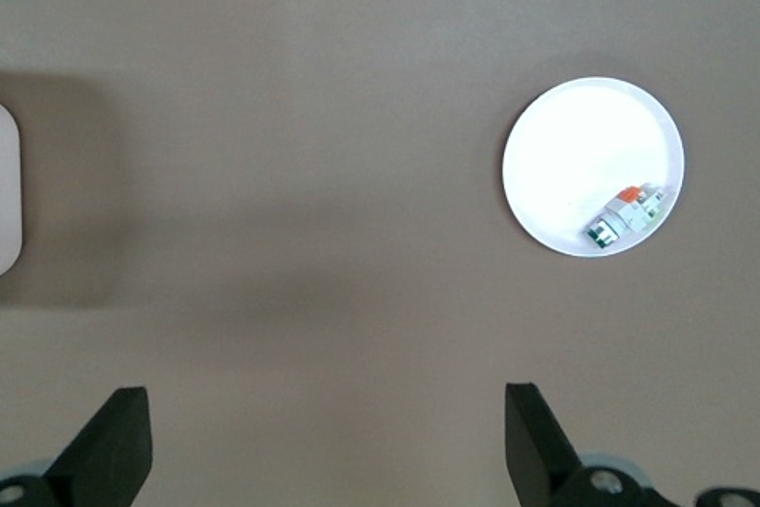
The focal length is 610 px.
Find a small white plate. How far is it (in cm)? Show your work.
Location: (593, 136)
Edges: (503, 167), (684, 167)
Size in pixels = 684 - 503 = 181 px
Physical size ≈ 18.4 cm
Depth = focal length × physical size / size in pixels = 610 × 18.4 / 181 = 62.0 cm
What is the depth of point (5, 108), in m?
0.64
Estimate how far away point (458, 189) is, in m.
0.64
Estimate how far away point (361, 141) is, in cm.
63.5
